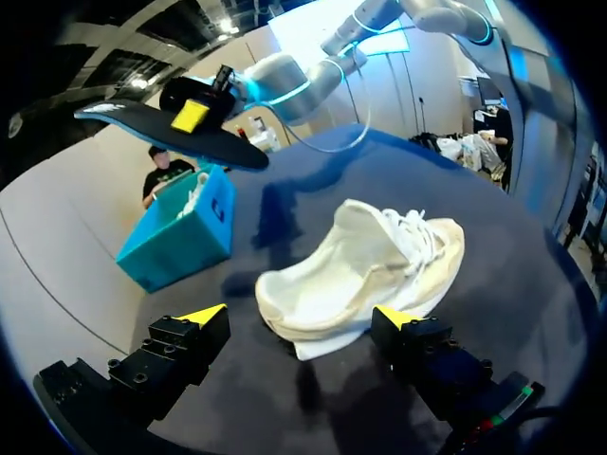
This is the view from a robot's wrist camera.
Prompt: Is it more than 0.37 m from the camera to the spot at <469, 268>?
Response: no

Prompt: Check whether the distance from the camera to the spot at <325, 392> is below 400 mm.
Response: yes

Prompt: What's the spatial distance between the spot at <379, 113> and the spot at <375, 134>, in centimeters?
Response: 158.0 cm

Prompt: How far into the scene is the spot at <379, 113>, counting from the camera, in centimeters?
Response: 185.0 cm

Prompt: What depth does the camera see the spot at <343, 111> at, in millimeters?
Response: 1835 mm

